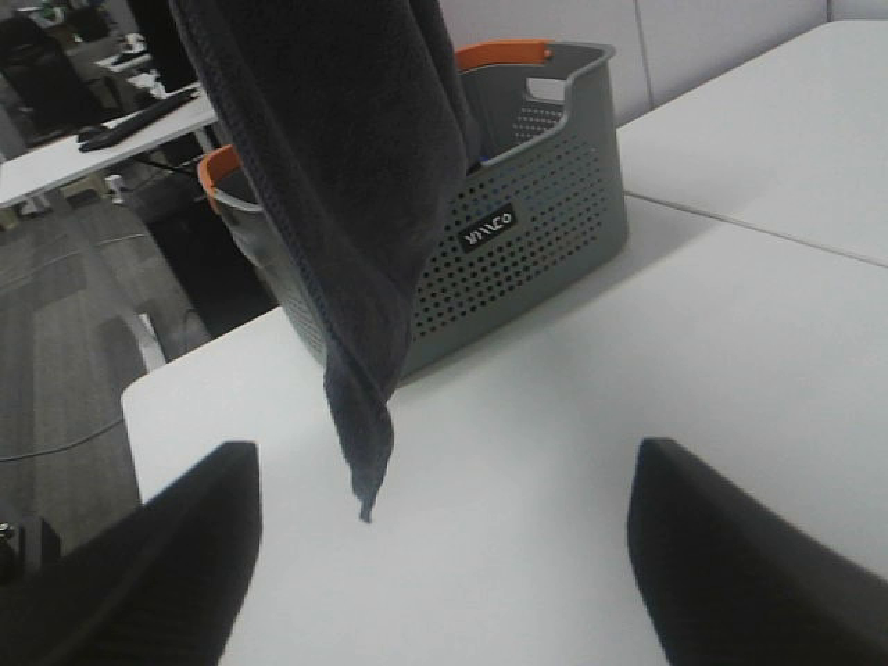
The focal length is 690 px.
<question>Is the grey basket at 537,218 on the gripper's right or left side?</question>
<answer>right</answer>
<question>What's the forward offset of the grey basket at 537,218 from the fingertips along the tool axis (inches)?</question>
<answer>15.4 in</answer>
